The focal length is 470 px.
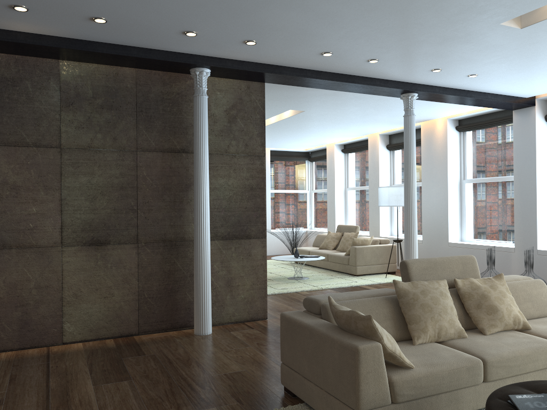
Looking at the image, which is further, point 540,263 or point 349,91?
point 540,263

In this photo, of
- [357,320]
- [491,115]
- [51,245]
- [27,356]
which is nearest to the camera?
[357,320]

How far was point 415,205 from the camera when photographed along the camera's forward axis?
21.1 feet

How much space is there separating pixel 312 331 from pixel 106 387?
5.68ft

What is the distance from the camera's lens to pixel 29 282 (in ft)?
15.4

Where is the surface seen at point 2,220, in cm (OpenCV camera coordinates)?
(-262, 15, 459)

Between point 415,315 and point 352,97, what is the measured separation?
437cm

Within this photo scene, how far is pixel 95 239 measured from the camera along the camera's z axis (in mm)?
4960

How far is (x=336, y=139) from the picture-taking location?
454 inches

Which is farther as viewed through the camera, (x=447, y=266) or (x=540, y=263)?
(x=540, y=263)

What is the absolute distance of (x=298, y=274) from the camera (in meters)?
9.50

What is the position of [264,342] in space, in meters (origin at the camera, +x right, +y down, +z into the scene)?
(-0.10, 1.40, 4.83)

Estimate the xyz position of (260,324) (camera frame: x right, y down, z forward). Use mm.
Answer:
(-154, 1406, 5578)

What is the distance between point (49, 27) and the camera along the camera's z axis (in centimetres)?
420

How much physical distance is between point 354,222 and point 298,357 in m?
9.16

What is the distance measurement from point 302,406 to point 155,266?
2593 millimetres

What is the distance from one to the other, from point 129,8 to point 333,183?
9149 mm

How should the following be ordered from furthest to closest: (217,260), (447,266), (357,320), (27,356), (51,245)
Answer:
(217,260)
(51,245)
(27,356)
(447,266)
(357,320)

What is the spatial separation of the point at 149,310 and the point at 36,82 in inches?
104

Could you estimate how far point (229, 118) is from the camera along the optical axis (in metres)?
5.61

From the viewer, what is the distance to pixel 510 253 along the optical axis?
7713 millimetres

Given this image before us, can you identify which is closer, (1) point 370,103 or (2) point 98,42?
(2) point 98,42

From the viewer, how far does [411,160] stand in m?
6.41
